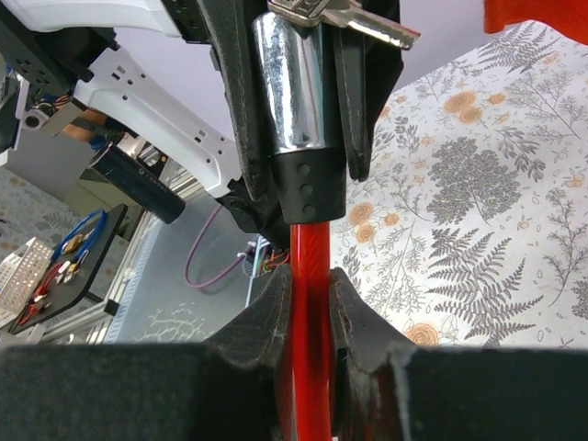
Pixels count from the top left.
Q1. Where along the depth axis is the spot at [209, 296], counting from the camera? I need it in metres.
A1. 0.655

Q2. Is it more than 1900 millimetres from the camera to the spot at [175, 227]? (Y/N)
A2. N

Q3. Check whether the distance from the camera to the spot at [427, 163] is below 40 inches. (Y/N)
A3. Y

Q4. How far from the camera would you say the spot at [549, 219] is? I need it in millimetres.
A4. 376

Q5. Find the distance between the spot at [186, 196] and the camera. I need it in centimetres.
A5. 97.3

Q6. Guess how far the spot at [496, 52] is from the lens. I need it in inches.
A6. 23.0

